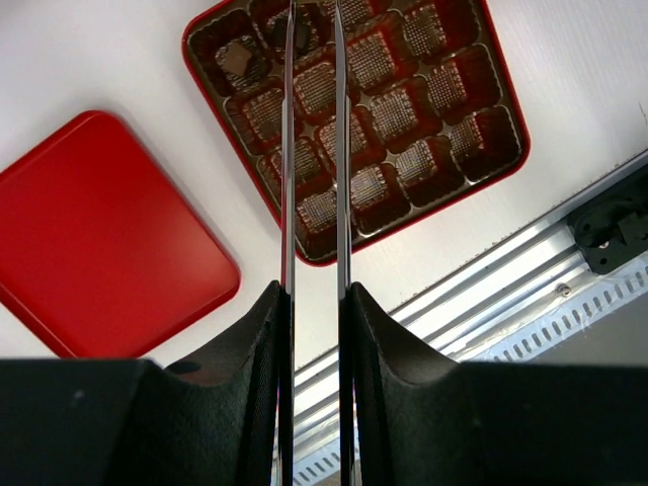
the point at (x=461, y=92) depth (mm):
304
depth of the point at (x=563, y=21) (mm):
299
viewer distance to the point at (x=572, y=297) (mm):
378
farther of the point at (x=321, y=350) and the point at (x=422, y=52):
point at (x=321, y=350)
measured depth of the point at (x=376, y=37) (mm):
286
